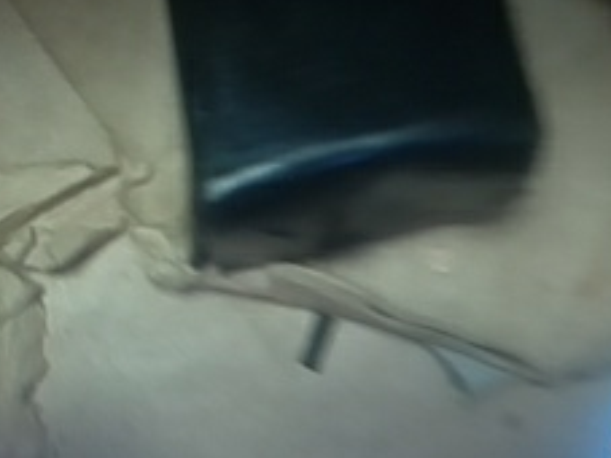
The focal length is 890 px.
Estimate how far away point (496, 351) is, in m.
0.11
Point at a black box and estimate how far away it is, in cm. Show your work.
Position in the image: (359, 103)
Edges: (178, 74), (512, 34)
Span in the image = √((512 − 178)² + (74 − 34)²) = 336 px
Real span ≈ 4.0 cm
Depth = focal length × real span ÷ span in the image = 890 × 4.0 ÷ 336 = 10.6 cm
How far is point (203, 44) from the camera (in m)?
0.10
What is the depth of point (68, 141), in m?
0.12
